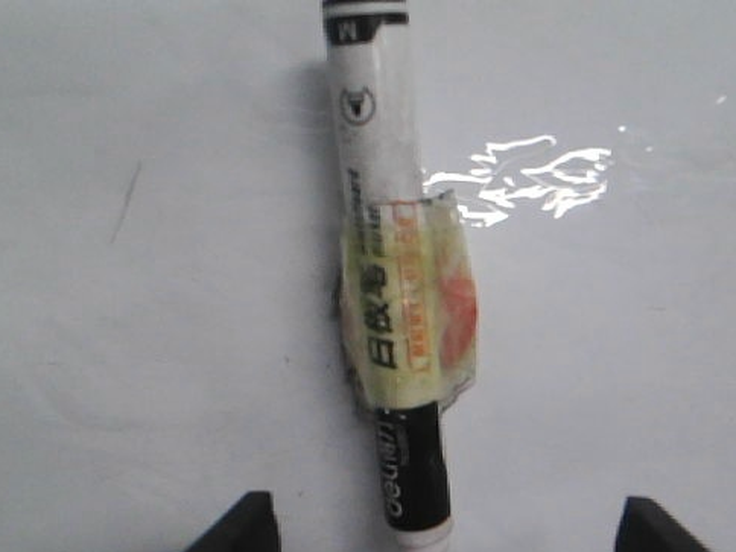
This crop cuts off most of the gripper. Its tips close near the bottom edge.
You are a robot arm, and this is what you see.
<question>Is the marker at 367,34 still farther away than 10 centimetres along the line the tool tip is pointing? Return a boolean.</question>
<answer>false</answer>
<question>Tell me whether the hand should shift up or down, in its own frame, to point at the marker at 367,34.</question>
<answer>up</answer>
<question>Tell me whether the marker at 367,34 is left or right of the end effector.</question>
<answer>left</answer>
